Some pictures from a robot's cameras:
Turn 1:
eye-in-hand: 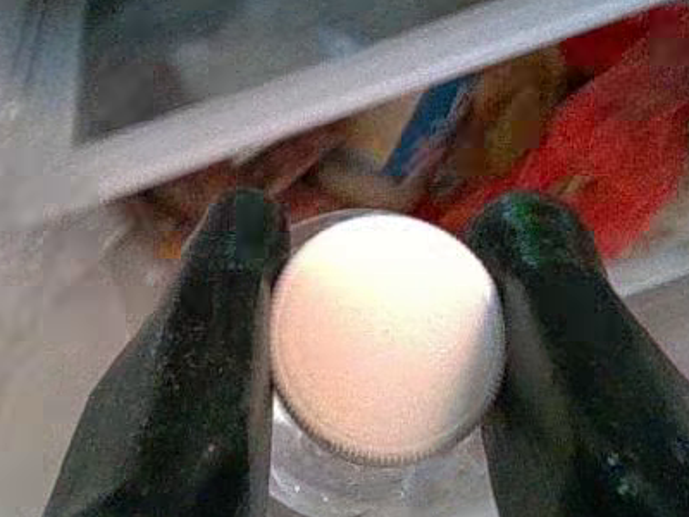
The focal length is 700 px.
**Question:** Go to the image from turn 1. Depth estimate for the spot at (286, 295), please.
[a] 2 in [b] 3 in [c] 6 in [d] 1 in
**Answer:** b

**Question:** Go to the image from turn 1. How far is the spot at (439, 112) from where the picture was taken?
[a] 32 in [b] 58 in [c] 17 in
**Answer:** c

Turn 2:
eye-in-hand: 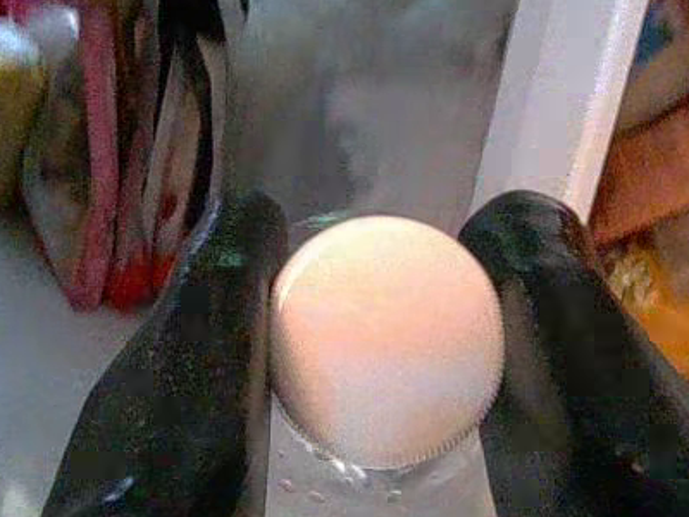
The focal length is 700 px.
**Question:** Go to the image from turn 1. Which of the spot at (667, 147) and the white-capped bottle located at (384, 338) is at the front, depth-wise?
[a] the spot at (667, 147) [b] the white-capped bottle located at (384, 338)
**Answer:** b

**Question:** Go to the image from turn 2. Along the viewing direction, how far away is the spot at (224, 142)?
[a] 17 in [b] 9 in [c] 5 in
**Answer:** a

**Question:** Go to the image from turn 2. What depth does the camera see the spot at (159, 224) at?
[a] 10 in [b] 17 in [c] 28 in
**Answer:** b

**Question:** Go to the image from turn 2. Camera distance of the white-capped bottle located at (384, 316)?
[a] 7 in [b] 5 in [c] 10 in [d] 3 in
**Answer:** d

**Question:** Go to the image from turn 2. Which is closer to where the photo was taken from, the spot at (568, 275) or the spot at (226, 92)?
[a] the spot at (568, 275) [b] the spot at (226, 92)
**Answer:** a

